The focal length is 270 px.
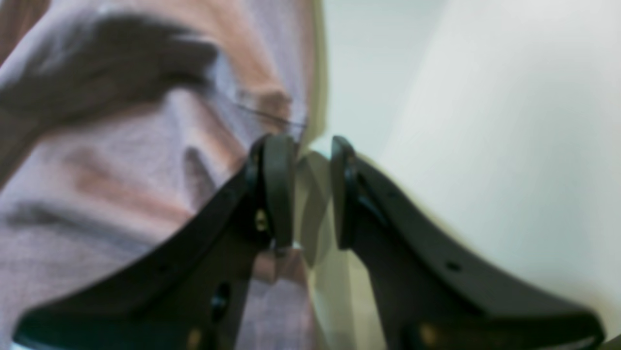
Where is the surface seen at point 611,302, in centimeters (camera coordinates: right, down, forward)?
(15.3, 6.5, 13.2)

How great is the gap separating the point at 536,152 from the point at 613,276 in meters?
0.08

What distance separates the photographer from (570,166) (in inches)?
5.11

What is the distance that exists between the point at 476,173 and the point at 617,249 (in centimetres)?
8.4

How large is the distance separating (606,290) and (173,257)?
19.9cm

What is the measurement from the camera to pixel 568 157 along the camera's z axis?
130 millimetres

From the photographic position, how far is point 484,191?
0.13 m

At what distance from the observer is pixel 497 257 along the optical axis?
130 millimetres

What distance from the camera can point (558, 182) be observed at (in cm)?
13.0

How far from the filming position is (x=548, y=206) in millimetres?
131

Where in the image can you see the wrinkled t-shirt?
(121, 184)

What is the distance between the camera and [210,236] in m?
0.07

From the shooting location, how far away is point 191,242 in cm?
6.5

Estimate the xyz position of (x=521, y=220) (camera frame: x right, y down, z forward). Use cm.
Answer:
(10.4, 2.2, 13.0)

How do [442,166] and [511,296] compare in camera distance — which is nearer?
[511,296]

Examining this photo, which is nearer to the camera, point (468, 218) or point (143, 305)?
point (143, 305)

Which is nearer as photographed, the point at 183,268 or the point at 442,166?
the point at 183,268
